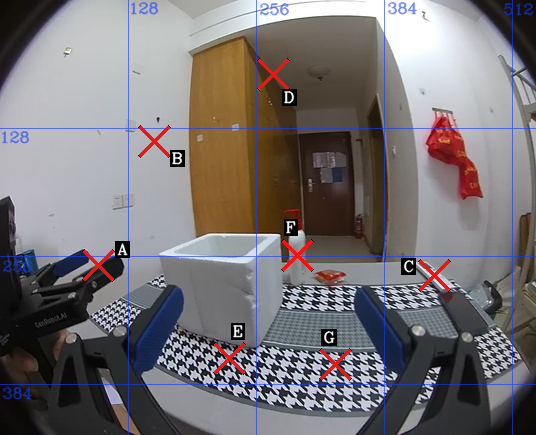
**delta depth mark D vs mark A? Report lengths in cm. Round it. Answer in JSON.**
{"answer_cm": 209}

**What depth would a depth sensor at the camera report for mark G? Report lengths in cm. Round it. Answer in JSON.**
{"answer_cm": 25}

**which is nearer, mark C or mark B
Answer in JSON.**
{"answer": "mark C"}

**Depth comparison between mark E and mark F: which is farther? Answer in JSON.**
{"answer": "mark F"}

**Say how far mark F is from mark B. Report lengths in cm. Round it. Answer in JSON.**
{"answer_cm": 142}

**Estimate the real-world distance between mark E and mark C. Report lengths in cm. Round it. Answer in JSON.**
{"answer_cm": 54}

